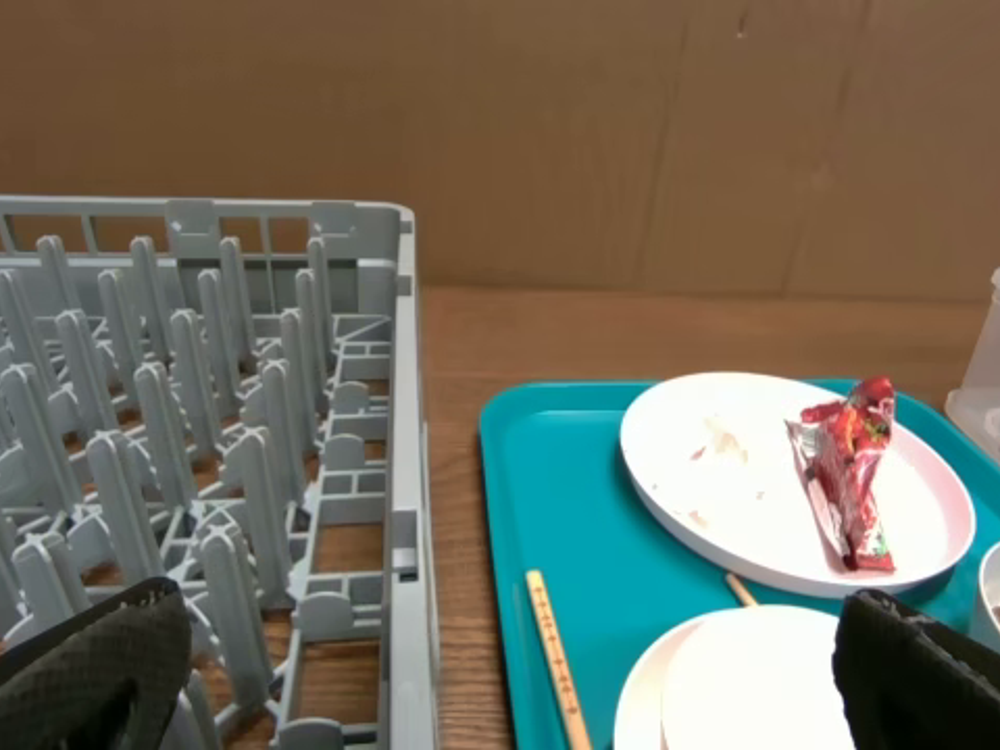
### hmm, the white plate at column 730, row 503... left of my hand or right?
Right, I think.

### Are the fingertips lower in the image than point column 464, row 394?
Yes.

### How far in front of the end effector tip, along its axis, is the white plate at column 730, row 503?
22.6 centimeters more.

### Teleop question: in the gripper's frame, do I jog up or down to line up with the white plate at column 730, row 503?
Go down.

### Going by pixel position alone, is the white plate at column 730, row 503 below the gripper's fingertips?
No.

